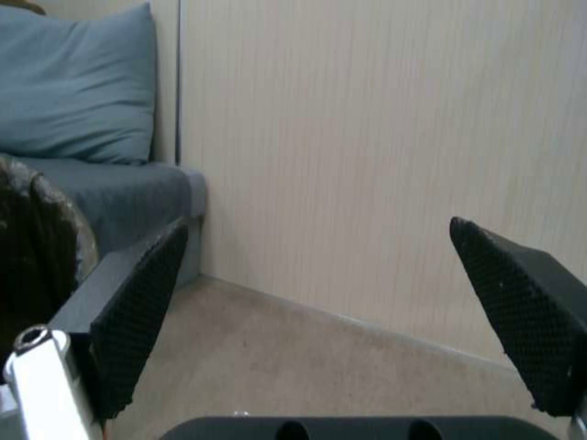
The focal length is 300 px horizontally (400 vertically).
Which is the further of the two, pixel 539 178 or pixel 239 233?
pixel 239 233

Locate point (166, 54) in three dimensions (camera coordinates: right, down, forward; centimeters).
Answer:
(-44.7, -43.2, 102.4)

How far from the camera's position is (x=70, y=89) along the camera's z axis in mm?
893

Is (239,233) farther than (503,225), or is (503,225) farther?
(239,233)

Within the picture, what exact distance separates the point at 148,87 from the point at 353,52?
27.04 inches

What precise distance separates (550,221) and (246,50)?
89.6 cm

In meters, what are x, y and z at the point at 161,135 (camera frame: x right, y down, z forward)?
(-0.492, -0.234, 1.088)

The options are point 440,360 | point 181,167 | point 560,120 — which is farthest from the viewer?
point 181,167

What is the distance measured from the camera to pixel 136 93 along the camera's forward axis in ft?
3.19

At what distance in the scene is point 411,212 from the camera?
838mm

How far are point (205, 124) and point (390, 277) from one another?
2.335ft

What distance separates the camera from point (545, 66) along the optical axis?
0.68m

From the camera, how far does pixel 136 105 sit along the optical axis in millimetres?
965

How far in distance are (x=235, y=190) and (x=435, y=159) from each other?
62.6 centimetres

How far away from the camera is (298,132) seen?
911 mm

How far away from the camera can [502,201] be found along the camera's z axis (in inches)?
29.73

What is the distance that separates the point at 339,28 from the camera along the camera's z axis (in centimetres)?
82.0

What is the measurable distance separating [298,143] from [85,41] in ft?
2.40

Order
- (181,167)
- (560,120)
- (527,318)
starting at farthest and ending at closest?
1. (181,167)
2. (560,120)
3. (527,318)

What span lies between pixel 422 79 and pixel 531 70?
9.25 inches

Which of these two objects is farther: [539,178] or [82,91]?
[82,91]

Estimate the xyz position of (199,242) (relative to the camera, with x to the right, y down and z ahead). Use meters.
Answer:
(-0.350, 0.061, 1.092)

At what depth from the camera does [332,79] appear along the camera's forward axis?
2.786ft
